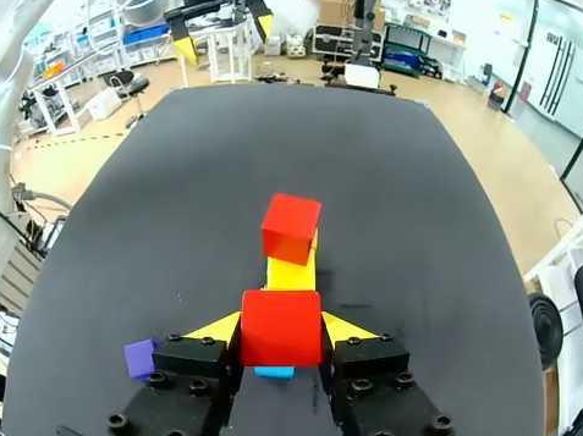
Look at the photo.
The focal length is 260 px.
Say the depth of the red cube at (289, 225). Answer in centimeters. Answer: Somewhere near 14.8 cm.
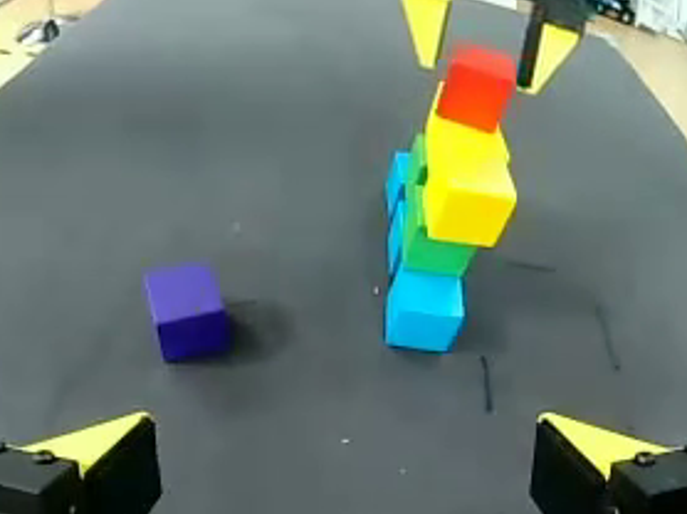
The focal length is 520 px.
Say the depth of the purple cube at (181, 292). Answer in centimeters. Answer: Somewhere near 21.4 cm.
